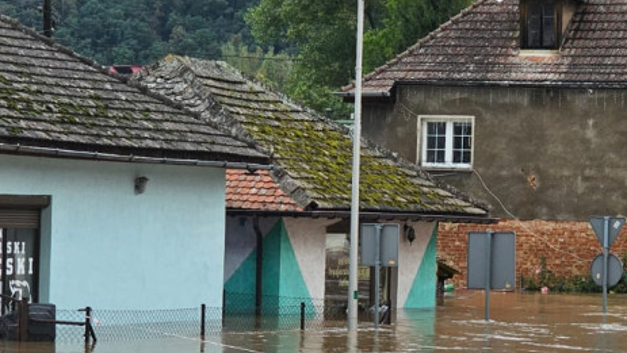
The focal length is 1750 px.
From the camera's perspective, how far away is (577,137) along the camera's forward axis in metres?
50.9

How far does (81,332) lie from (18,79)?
4921mm

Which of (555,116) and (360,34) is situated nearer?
(360,34)

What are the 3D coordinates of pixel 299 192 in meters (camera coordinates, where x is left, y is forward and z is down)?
(0.28, 37.25, 0.35)

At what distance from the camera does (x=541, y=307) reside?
142ft

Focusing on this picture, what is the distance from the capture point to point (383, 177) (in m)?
41.5

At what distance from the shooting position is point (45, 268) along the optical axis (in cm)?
3105

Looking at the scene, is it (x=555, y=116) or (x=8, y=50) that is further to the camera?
(x=555, y=116)

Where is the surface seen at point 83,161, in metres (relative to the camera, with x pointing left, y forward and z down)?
(4.10, 31.68, -0.26)

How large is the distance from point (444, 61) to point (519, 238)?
228 inches

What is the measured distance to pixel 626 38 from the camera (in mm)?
50998

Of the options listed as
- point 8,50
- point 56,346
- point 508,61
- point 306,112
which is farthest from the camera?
point 508,61

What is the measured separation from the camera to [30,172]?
30.6 m

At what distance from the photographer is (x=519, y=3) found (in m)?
52.7

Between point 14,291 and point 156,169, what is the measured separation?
413 centimetres

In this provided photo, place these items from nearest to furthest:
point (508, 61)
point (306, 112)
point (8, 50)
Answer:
point (8, 50), point (306, 112), point (508, 61)

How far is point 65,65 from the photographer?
113 ft

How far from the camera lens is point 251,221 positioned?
37585 mm

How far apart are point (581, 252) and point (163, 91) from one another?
16.1 meters

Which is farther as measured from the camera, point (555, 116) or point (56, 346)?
point (555, 116)

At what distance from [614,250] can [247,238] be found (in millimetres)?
16144

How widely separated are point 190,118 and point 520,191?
18590 mm

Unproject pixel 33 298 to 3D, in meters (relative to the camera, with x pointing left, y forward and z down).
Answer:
(4.94, 31.27, 2.16)
